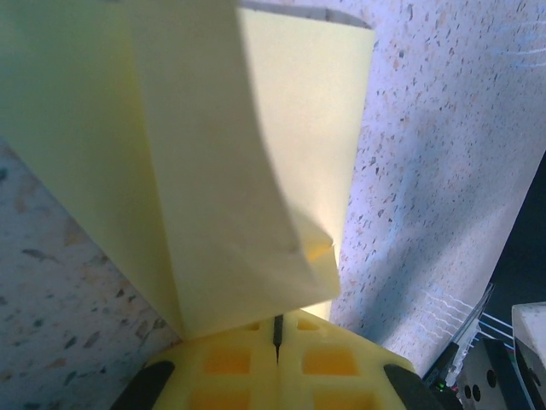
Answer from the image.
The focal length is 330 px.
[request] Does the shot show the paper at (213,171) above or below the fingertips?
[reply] Above.
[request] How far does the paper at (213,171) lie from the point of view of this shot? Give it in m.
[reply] 0.059 m.
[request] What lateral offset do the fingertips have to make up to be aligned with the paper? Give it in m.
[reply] 0.012 m left.
